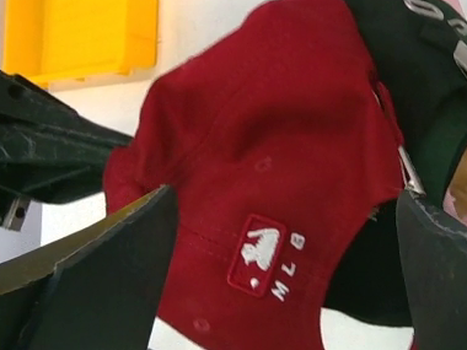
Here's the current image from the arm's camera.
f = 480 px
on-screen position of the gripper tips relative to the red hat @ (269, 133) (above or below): below
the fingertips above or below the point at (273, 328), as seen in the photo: above
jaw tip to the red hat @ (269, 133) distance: 0.05 metres
